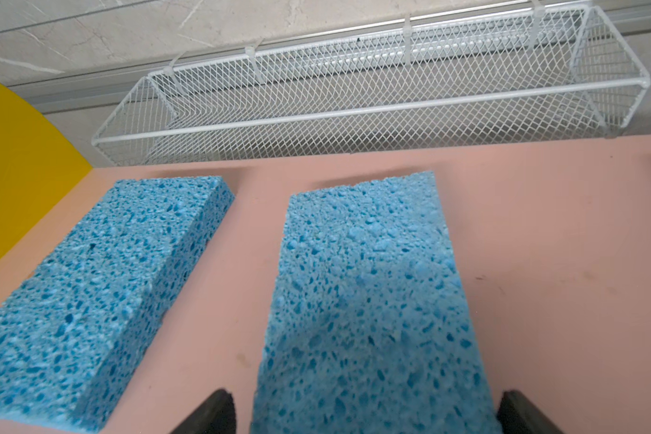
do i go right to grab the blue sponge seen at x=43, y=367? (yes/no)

No.

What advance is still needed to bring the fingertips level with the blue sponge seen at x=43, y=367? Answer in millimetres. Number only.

26

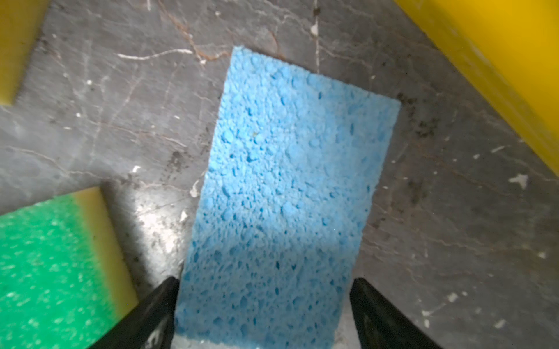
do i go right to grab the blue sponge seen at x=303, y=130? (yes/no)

Yes.

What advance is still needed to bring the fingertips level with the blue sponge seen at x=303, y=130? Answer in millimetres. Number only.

20

